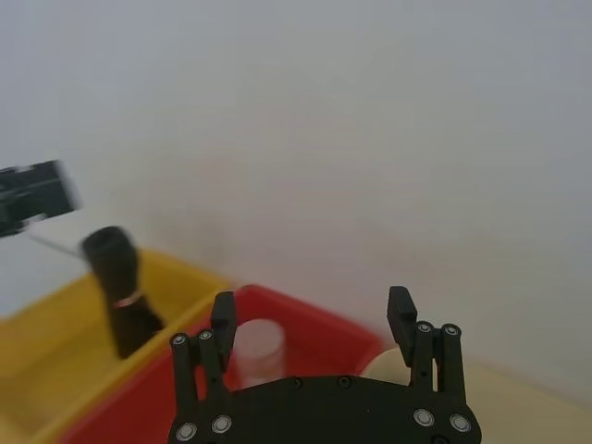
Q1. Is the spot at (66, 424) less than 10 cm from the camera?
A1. No.

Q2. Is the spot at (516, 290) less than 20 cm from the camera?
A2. No.

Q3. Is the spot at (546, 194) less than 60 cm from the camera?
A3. Yes.

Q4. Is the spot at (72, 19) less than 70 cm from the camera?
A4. Yes.

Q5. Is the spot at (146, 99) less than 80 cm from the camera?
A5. Yes.

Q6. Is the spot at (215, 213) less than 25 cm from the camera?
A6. No.

